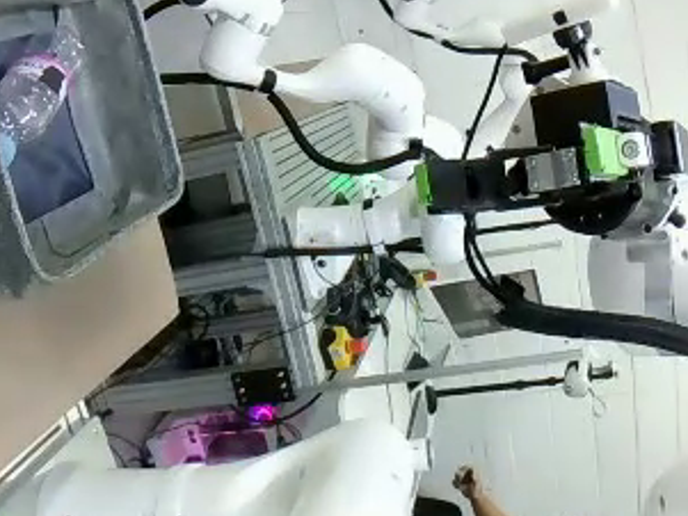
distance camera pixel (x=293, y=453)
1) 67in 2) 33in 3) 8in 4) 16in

2) 33in

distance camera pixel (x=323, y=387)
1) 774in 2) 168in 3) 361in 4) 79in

4) 79in

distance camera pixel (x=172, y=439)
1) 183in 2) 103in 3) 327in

2) 103in

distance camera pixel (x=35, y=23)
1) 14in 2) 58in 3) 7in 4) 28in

4) 28in

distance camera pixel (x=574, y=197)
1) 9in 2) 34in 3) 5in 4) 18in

4) 18in

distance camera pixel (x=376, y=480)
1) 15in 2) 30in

2) 30in

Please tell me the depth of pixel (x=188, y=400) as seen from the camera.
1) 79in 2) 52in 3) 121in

1) 79in

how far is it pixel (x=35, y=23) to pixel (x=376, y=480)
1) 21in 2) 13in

1) 21in

